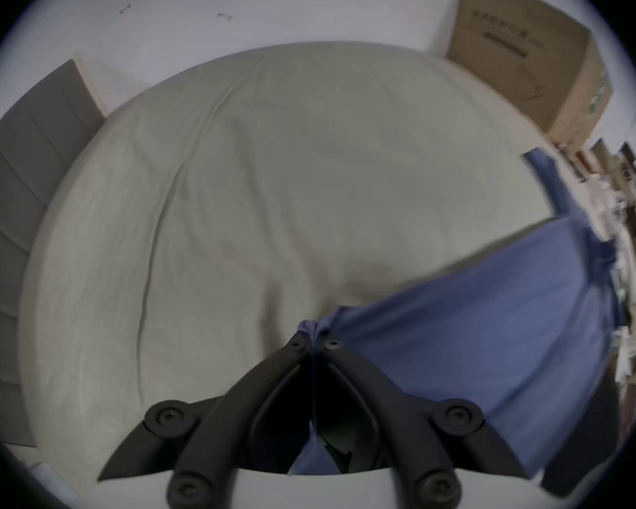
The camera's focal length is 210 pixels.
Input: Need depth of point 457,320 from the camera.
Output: 12.7 cm.
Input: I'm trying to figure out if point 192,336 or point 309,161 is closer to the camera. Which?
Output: Point 192,336.
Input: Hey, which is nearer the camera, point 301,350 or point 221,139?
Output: Point 301,350.
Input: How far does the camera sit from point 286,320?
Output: 12.6 cm.
